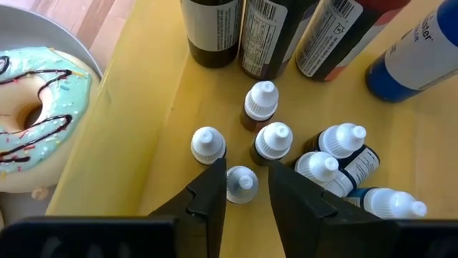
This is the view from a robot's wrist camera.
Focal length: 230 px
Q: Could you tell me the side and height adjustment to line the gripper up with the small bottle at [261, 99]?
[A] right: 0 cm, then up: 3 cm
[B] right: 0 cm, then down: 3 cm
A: [A] right: 0 cm, then up: 3 cm
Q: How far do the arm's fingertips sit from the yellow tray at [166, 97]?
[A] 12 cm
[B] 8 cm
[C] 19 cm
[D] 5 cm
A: [B] 8 cm
